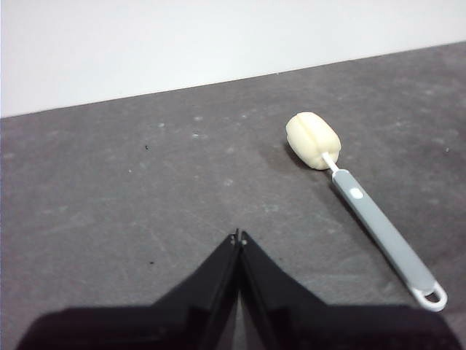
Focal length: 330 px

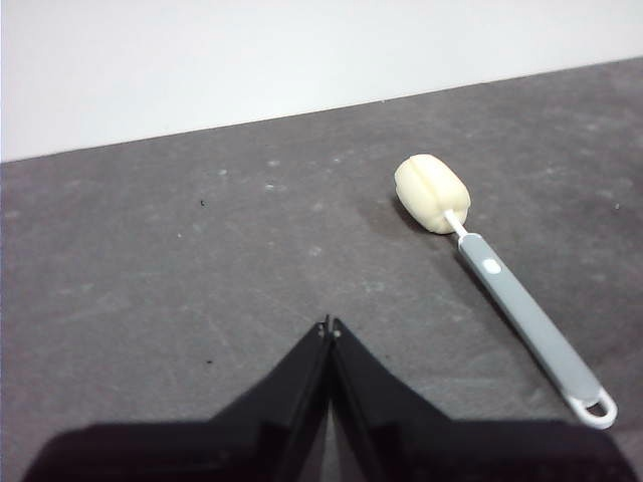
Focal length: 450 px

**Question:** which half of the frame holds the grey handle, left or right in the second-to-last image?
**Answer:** right

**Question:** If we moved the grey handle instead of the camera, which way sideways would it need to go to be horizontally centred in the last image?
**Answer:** left

